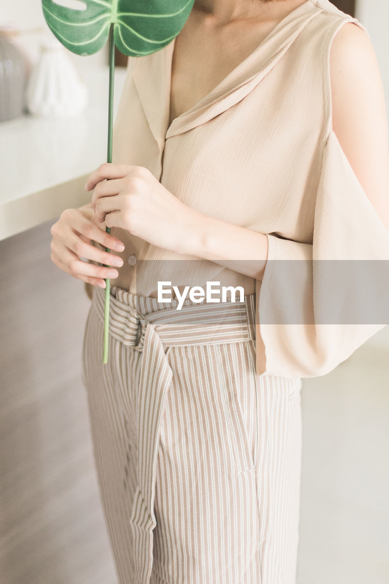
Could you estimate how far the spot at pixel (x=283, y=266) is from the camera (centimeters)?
123.1 cm.
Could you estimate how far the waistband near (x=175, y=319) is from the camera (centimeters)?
130.4 cm.
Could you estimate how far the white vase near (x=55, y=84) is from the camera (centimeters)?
189.7 cm.
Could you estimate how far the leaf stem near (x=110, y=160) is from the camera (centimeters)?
119.3 cm.
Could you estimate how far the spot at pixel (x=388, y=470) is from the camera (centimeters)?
197.9 cm.
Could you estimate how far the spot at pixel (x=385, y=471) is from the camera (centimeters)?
198.5 cm.
